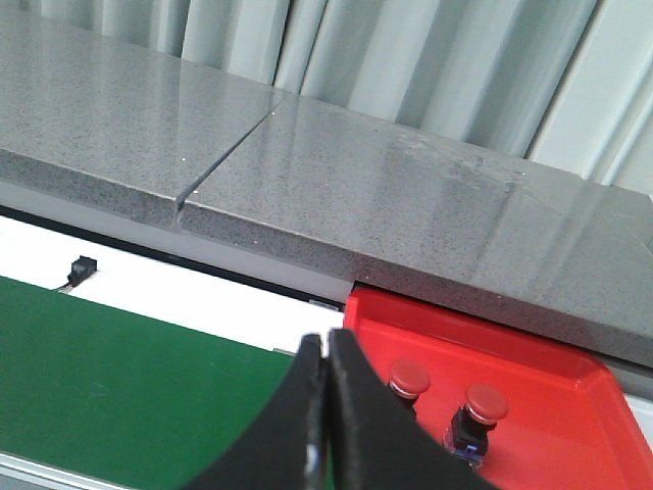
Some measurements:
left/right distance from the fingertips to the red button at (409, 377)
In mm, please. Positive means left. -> -69
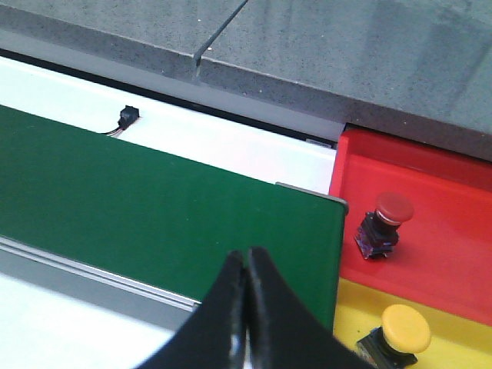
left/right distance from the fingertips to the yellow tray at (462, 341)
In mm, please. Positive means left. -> -207
